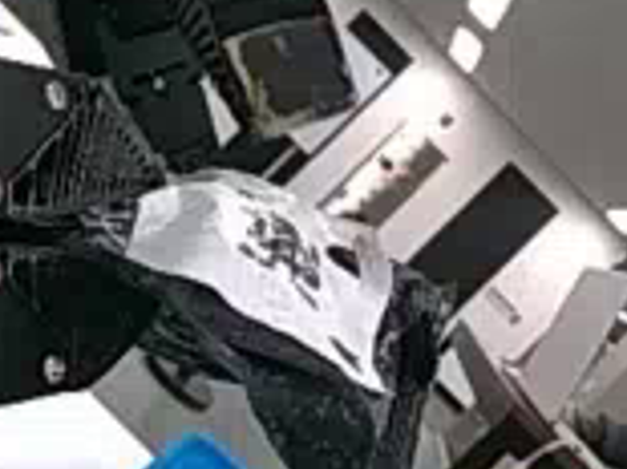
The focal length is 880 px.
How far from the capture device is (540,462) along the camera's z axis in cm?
116.4

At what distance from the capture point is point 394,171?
6670 mm

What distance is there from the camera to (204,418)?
138.56 inches

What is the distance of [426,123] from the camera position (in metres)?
6.67

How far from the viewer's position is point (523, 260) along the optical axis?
668.2cm

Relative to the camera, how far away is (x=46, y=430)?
59.2 centimetres

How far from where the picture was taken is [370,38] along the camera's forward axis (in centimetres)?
677.0
